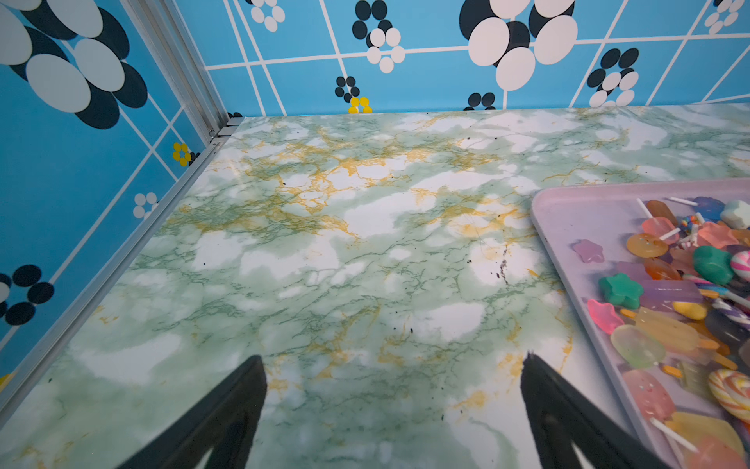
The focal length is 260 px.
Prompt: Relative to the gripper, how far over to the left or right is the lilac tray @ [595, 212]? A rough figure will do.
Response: 194 mm to the right

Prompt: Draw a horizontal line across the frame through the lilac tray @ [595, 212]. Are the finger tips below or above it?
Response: below

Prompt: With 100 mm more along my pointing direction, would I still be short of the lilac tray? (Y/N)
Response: Y

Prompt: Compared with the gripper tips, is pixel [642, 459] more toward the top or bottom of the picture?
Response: bottom

